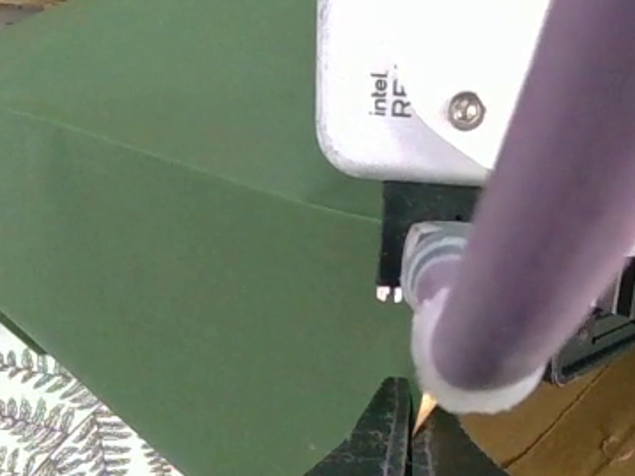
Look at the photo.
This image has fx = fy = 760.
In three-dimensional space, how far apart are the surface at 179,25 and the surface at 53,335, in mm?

Straight line: 102 mm.

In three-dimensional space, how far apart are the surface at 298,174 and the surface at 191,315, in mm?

Straight line: 50 mm.

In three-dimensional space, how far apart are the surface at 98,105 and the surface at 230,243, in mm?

Straight line: 68 mm.

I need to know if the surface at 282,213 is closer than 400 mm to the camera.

yes

